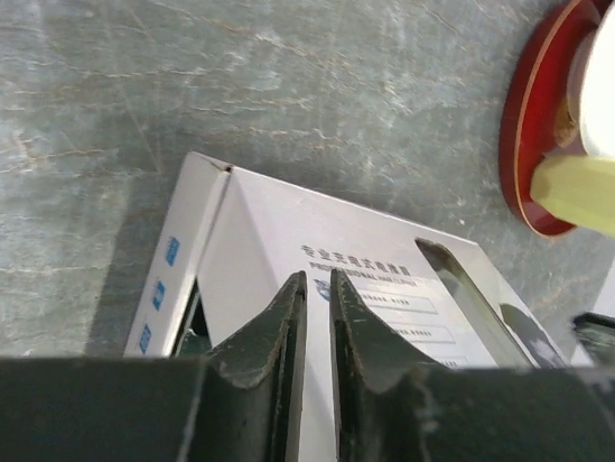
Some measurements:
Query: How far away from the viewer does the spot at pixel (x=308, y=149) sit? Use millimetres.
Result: approx. 337 millimetres
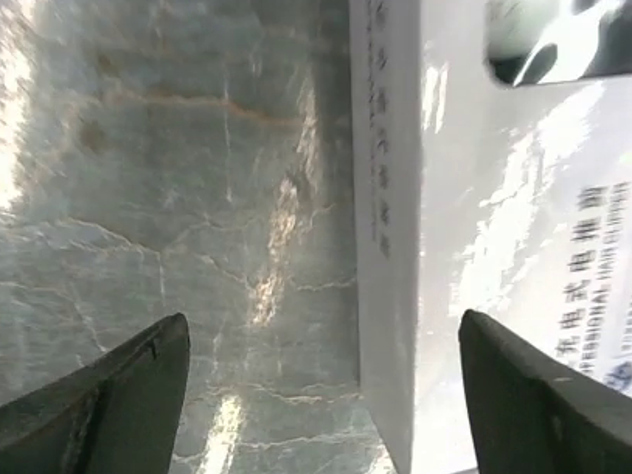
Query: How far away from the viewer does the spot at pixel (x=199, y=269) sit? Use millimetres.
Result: approx. 231 millimetres
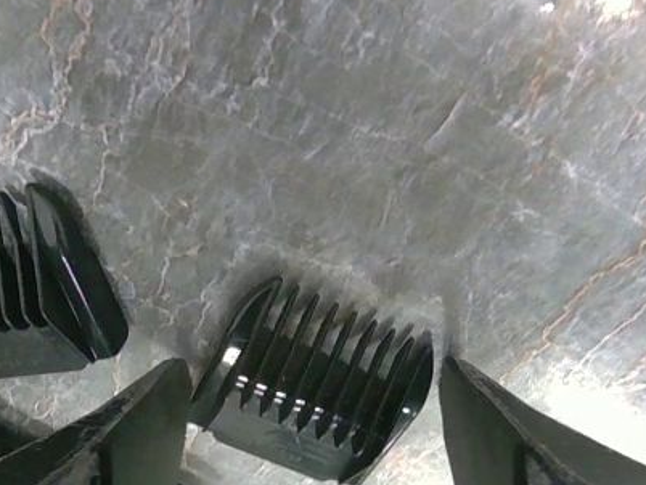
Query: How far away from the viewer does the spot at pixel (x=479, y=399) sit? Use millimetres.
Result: approx. 111 millimetres
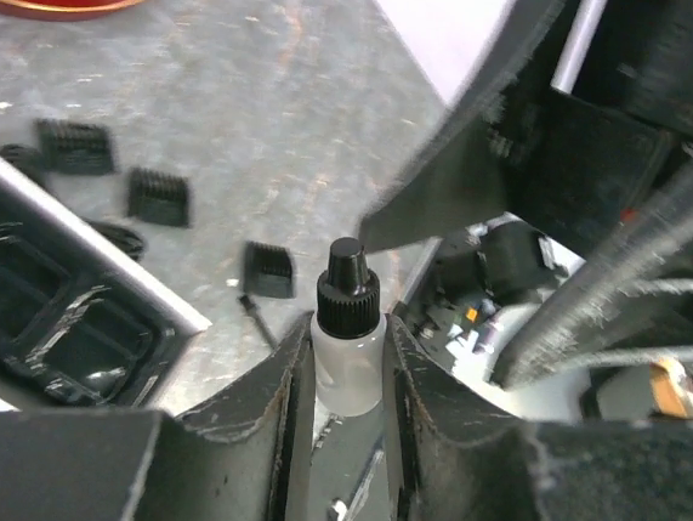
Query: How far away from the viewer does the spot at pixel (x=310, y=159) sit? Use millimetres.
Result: approx. 503 millimetres
